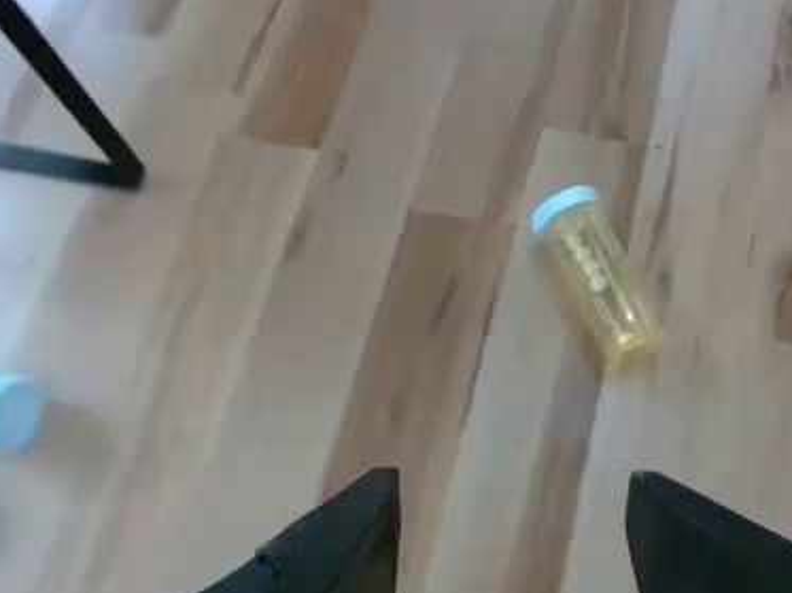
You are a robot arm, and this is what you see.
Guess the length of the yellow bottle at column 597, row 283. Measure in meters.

0.067 m

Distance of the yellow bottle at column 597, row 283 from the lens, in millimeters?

248 mm

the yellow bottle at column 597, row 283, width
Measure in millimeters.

25 mm

